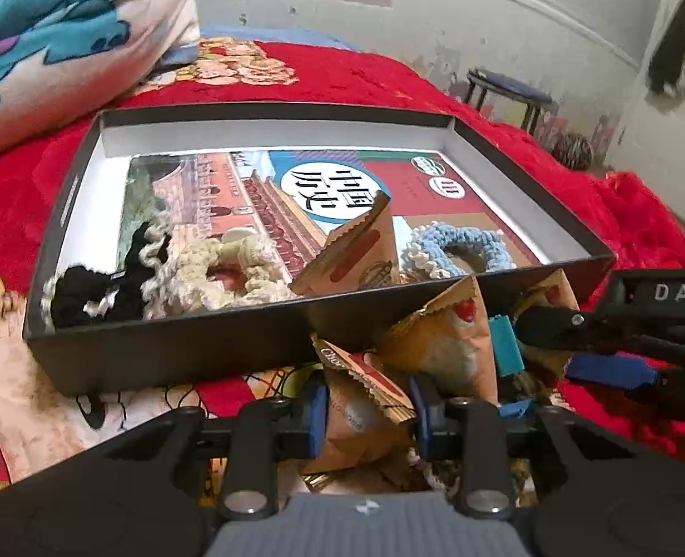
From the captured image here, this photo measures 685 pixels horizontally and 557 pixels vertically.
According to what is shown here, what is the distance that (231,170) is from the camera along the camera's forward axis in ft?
0.93

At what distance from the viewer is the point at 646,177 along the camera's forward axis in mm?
2255

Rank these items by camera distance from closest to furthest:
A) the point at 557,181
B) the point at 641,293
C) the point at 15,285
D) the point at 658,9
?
the point at 641,293
the point at 15,285
the point at 557,181
the point at 658,9

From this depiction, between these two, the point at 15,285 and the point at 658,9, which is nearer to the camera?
the point at 15,285

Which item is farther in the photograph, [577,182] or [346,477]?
[577,182]

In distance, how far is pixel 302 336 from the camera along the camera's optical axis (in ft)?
0.54

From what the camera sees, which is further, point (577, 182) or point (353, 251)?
point (577, 182)

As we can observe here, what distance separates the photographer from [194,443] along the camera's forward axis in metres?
0.09

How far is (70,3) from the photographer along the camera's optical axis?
0.26m

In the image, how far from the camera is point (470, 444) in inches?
3.06

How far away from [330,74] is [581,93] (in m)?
2.09

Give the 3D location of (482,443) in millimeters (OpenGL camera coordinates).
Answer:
(29, -34, -77)

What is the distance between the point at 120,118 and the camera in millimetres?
269

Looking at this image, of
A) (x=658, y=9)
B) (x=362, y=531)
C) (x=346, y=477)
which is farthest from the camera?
(x=658, y=9)

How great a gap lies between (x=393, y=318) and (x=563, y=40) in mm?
2139

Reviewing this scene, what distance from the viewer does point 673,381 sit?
153mm

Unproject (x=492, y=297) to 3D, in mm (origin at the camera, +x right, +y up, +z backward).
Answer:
(75, -10, -197)

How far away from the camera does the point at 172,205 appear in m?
0.24

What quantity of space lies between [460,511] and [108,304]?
150 millimetres

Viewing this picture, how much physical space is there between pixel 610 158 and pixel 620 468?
3.21 metres

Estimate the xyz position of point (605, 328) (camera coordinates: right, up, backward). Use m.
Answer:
(0.101, -0.019, -0.136)

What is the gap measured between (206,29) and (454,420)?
96.5 centimetres

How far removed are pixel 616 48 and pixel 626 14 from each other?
0.25m
